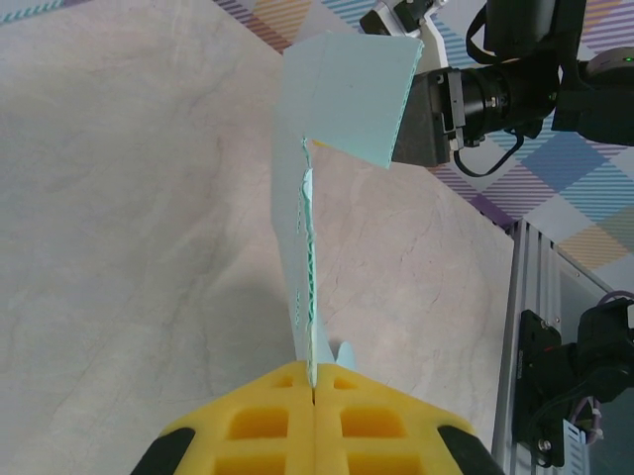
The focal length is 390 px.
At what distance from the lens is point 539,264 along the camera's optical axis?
0.67m

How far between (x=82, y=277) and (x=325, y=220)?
27.1 centimetres

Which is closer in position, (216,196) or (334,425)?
(334,425)

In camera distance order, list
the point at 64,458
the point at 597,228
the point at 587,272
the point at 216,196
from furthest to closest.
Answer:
the point at 587,272 → the point at 597,228 → the point at 216,196 → the point at 64,458

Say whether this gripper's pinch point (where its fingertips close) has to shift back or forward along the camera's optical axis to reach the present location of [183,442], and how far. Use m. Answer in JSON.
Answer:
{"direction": "back", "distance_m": 0.033}

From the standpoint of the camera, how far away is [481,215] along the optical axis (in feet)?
2.29

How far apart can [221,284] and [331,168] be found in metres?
0.25

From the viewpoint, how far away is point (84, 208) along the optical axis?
356mm

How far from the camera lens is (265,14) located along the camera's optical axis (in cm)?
67.5

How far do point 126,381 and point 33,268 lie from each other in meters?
0.12

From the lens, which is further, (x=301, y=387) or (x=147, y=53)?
(x=147, y=53)

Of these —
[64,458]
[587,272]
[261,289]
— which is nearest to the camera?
[64,458]

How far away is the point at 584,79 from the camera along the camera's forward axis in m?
0.29

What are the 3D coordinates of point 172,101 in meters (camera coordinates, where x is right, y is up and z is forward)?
(-0.169, 0.168, 0.472)

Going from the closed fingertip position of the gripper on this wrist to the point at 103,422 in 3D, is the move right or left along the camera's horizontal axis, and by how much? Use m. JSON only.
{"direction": "left", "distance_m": 0.153}

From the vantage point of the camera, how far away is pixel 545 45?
0.30m

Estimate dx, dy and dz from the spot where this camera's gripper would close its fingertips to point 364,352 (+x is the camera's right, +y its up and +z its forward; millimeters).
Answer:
(55, -87, 322)

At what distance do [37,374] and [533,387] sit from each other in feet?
1.74

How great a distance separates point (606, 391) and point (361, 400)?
0.48 metres

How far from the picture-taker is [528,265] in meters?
0.65

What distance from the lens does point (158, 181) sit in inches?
15.98

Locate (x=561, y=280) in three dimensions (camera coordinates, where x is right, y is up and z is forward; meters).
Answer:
(0.434, -0.073, 0.670)

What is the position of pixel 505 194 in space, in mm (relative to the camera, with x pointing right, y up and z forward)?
(354, 81, 706)

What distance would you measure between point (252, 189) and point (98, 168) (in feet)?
0.53

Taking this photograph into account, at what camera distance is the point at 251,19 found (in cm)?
69.1

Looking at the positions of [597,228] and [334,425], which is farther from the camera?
[597,228]

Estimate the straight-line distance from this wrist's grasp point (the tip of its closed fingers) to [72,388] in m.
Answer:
0.27
